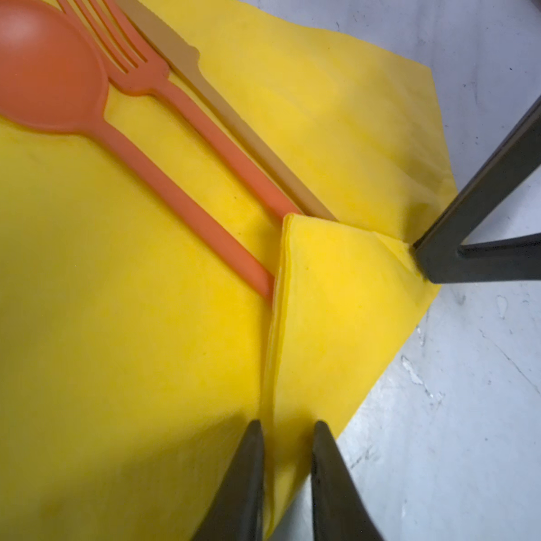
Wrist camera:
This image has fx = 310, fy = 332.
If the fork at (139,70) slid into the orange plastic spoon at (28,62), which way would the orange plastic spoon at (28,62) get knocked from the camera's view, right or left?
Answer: left
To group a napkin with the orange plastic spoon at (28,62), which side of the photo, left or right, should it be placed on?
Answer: left
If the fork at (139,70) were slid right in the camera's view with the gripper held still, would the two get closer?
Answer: yes
